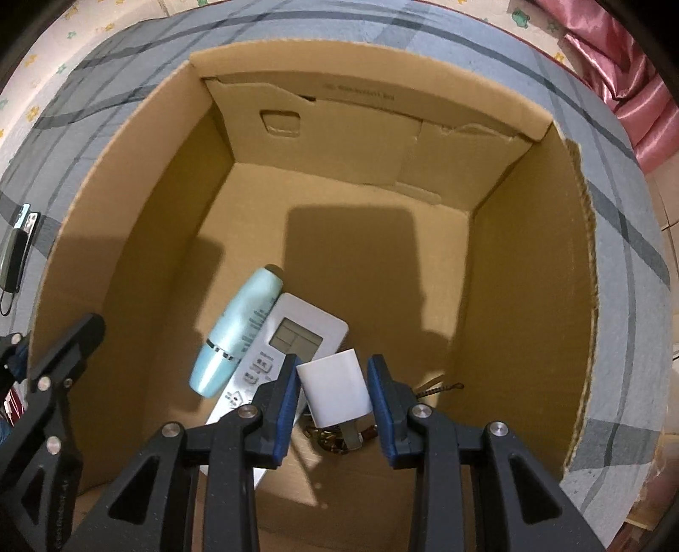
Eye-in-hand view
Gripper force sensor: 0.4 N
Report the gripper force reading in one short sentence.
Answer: The gripper force sensor reads 0.4 N.
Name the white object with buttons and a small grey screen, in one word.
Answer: Remote
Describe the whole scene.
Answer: A gripper with dark arms and blue fingertips is holding a small white block-like object inside an open cardboard box. A light blue tube and a white remote control lie in the box, along with a partly hidden item behind the white object. The box rests on grey-blue fabric with darker stripes, and shiny pink cloth is visible in the top right corner.
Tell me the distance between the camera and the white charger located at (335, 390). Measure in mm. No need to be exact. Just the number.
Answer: 105
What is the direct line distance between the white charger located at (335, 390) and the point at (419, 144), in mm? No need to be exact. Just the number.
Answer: 146
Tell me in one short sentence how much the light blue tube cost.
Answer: I can't tell its price from the photo.
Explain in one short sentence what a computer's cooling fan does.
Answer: It moves air through the computer to carry heat away from its parts.
